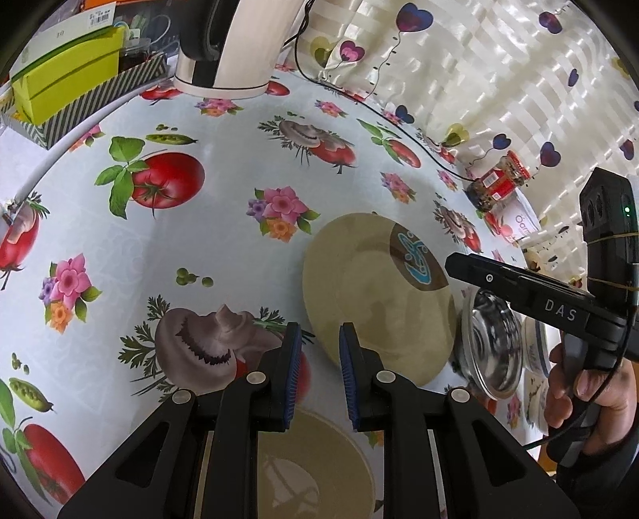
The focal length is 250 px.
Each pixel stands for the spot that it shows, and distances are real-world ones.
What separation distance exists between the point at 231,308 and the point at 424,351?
0.15m

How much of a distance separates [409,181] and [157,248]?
1.039ft

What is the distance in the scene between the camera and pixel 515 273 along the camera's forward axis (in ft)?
0.38

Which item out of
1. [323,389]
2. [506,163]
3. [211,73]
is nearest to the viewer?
[323,389]

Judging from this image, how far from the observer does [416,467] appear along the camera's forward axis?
40 millimetres

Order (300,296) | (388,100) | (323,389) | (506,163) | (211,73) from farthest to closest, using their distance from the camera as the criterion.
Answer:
(388,100) → (506,163) → (211,73) → (300,296) → (323,389)

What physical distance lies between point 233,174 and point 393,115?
1.358 feet

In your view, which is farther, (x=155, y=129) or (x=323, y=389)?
(x=155, y=129)

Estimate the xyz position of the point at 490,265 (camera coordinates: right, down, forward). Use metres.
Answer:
(0.119, -0.002, 0.139)

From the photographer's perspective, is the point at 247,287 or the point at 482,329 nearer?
the point at 247,287

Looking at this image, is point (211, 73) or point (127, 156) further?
point (211, 73)

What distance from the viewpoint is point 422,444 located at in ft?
0.15

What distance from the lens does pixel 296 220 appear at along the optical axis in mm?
200

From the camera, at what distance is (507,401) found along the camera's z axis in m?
0.22

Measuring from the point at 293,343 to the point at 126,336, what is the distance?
107 mm

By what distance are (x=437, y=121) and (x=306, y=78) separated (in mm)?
282

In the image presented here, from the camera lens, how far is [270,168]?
21.6cm

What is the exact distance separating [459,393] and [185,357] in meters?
0.14

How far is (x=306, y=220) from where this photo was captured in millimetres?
204

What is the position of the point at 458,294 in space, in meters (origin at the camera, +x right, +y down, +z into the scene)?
(0.162, 0.030, 0.249)

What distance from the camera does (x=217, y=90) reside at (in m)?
0.23

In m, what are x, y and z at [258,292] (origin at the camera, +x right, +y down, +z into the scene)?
(-0.039, 0.016, 0.161)

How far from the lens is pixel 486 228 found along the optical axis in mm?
385
